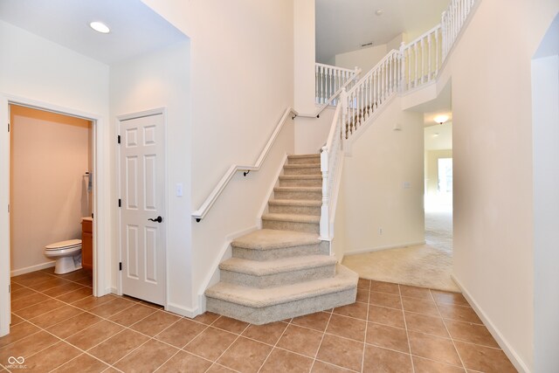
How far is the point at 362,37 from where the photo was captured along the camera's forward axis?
6.46m

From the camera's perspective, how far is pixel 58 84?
7.89ft

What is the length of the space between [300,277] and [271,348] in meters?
0.80

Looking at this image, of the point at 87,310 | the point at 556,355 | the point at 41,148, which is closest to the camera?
the point at 556,355

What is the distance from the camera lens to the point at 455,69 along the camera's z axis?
3.00 meters

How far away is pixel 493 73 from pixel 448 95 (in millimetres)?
2111

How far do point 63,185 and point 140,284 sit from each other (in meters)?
2.59

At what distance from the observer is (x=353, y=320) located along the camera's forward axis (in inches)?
88.1

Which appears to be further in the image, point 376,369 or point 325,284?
point 325,284

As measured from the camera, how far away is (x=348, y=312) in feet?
7.80

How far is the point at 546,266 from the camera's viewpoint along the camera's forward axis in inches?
57.6

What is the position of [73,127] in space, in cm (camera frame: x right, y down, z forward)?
(-350, -101, 396)

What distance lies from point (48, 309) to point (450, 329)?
3980 mm

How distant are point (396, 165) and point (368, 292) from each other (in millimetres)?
2735

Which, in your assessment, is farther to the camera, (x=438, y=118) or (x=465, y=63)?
(x=438, y=118)

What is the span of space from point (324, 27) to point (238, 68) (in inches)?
173

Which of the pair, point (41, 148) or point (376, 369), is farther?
point (41, 148)

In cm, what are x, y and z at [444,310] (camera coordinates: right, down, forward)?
(170, 128, 240)

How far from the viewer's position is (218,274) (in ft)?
8.46

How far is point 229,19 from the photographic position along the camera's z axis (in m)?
2.80

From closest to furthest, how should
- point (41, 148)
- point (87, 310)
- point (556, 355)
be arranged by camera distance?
point (556, 355) < point (87, 310) < point (41, 148)

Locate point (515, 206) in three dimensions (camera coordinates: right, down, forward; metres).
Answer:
(1.71, 0.15, 1.68)

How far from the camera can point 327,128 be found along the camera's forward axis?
5.23 metres
